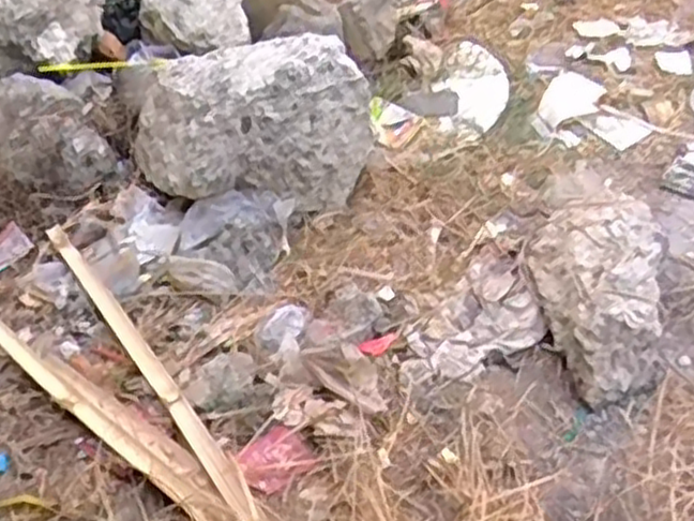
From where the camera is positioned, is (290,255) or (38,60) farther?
(38,60)

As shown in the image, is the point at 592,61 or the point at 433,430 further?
the point at 592,61

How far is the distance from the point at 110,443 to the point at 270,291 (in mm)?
291

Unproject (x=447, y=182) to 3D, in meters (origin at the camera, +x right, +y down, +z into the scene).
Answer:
(0.153, -0.118, 1.208)

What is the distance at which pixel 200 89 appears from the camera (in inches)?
43.62

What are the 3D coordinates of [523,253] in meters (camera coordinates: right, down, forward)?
(0.238, -0.009, 1.067)

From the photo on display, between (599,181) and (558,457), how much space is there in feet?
1.58

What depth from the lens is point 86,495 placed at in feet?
2.88

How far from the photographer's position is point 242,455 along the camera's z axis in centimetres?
92.7

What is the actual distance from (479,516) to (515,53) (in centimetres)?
87.1

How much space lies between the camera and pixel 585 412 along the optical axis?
931 millimetres

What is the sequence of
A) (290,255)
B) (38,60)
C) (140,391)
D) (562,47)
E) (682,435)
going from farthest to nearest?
1. (562,47)
2. (38,60)
3. (290,255)
4. (140,391)
5. (682,435)

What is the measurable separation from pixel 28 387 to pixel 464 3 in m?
1.04

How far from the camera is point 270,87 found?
1060mm

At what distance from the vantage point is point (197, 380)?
96.1cm

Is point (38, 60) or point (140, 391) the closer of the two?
point (140, 391)

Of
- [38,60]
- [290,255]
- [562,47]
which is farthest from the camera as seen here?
[562,47]

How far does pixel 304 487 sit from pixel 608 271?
1.418ft

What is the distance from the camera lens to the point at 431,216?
116.5 centimetres

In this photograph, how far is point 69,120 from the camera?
1188mm

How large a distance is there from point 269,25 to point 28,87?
404mm

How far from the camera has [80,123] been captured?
1.19 m

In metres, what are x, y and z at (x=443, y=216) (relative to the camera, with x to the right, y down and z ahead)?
(0.143, -0.065, 1.164)
